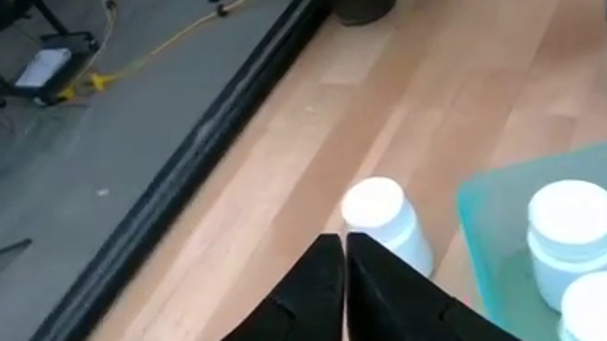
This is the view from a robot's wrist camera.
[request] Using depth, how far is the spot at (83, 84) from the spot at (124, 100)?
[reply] 1.7 feet
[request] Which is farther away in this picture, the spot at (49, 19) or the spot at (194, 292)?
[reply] the spot at (49, 19)
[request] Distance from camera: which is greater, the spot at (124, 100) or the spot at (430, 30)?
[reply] the spot at (124, 100)
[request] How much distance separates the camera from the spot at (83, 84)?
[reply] 9.4 feet
